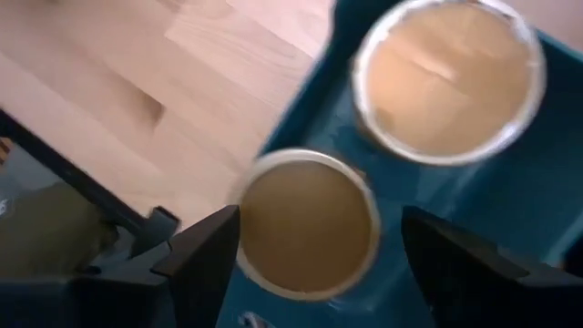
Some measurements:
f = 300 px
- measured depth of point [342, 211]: 99 millimetres
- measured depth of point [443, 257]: 80 millimetres
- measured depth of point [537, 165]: 153 millimetres
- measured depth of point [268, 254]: 102 millimetres
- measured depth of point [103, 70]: 249 millimetres
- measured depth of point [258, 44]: 223 millimetres
